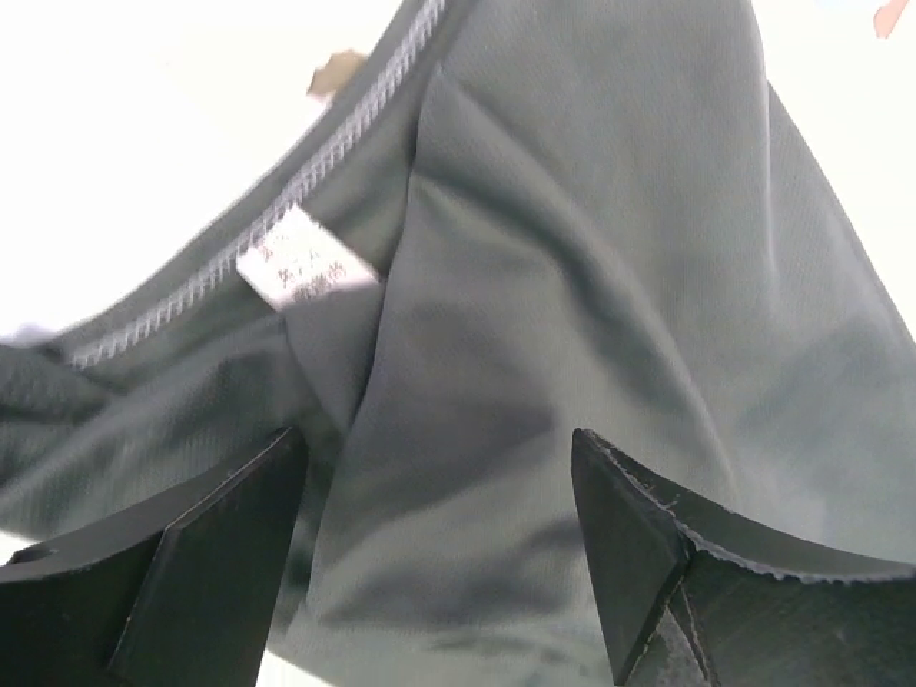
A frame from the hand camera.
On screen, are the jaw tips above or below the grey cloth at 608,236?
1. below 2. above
1
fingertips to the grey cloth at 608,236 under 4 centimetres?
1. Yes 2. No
2
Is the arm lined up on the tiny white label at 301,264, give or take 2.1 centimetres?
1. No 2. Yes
1
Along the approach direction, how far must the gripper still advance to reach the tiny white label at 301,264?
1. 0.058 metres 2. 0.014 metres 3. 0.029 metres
3
